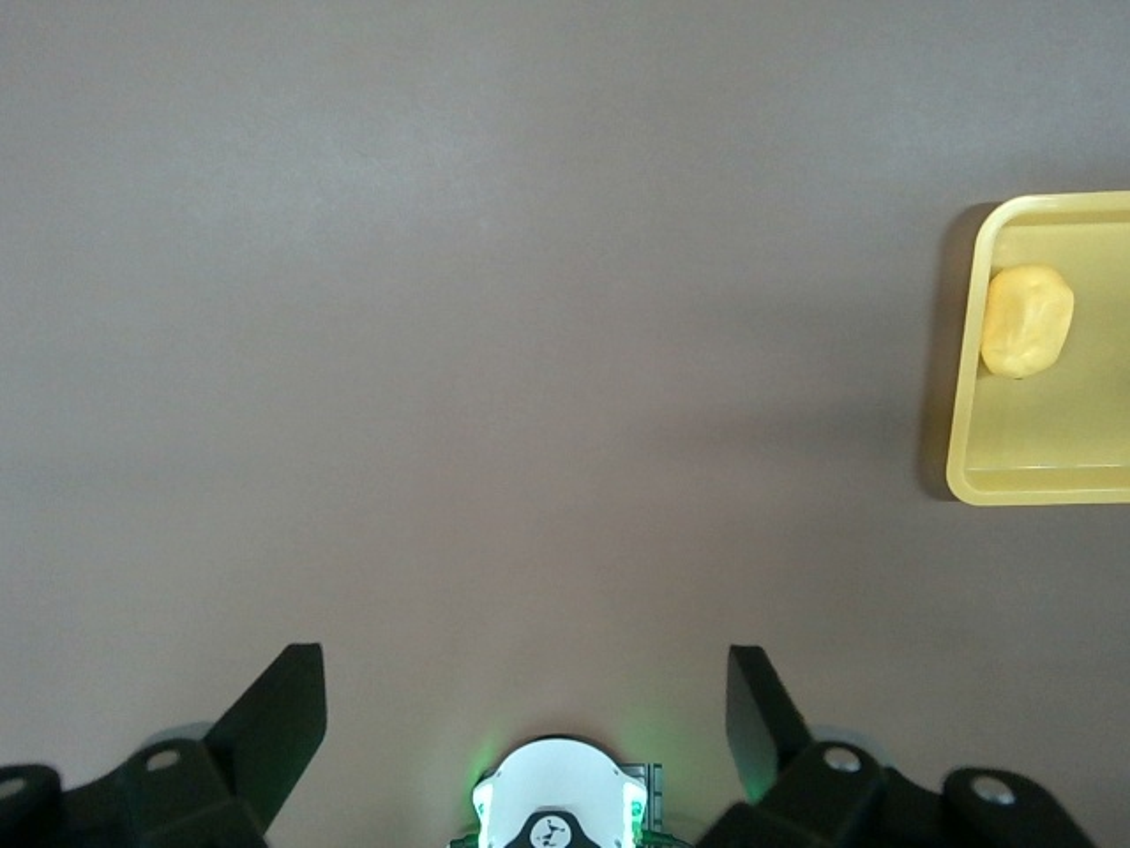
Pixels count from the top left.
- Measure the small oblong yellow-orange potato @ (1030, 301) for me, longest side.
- 8.8 cm
